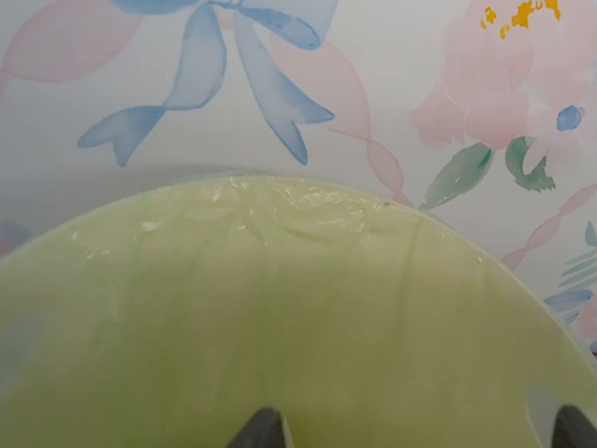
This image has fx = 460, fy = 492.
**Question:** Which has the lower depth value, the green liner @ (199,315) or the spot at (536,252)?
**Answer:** The green liner @ (199,315).

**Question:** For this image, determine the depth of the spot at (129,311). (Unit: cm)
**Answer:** 25.1 cm.

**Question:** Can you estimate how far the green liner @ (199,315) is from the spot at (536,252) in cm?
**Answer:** 38.9 cm.

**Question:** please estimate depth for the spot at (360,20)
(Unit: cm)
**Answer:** 33.0 cm.

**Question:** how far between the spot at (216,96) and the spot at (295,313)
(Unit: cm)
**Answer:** 15.8 cm.

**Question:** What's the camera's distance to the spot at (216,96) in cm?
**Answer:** 35.6 cm.

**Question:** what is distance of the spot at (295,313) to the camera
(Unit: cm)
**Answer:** 31.7 cm.

